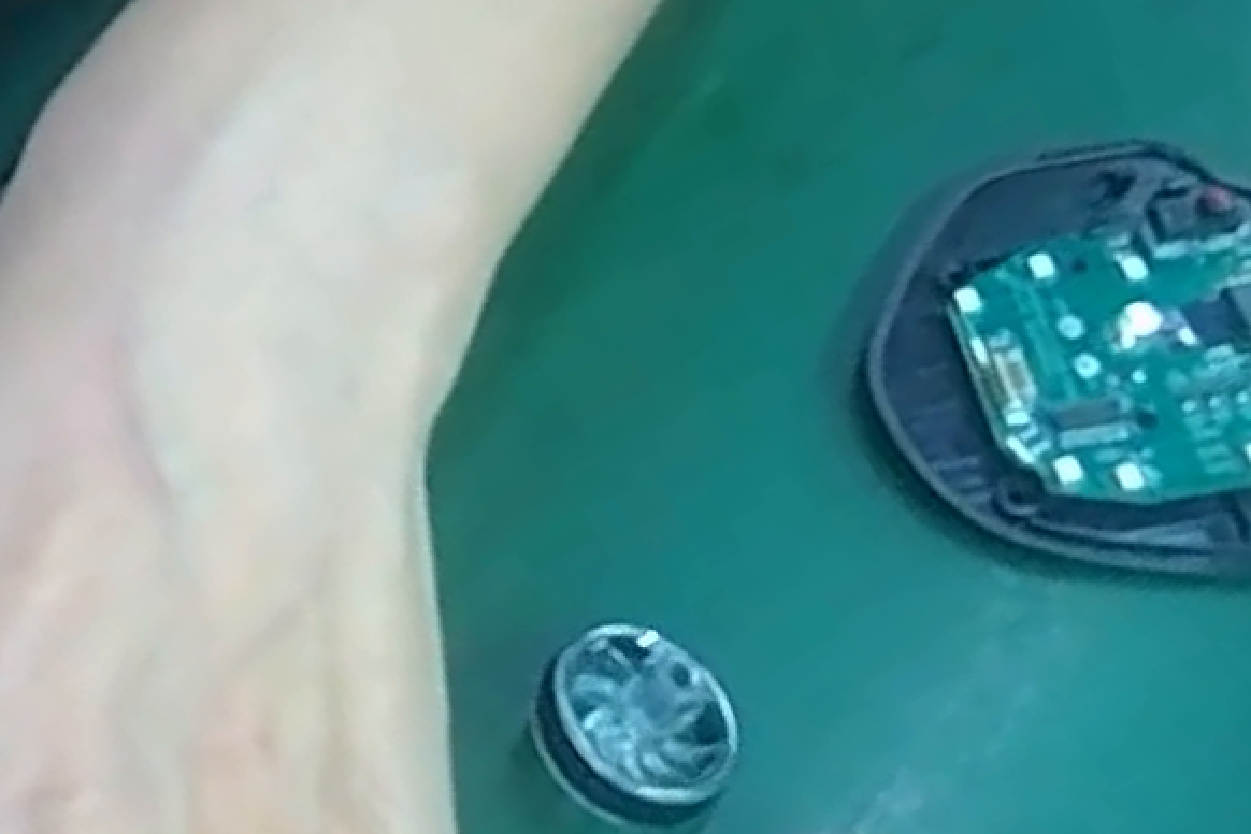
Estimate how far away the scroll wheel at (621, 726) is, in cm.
18.7
